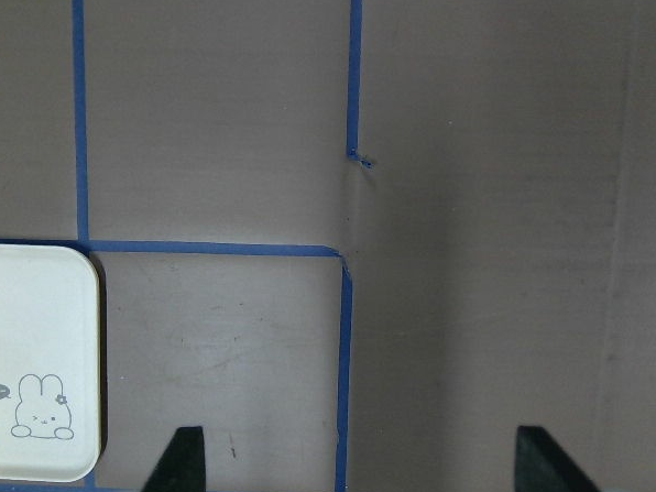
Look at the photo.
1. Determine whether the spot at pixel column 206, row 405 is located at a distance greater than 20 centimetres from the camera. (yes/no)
yes
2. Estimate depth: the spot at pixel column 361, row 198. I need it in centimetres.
45.8 centimetres
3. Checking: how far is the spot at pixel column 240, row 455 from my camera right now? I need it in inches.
19.0 inches
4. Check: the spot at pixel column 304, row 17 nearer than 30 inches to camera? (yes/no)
yes
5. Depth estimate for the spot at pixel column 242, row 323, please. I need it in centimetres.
47.0 centimetres
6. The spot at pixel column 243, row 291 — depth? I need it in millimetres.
467 millimetres
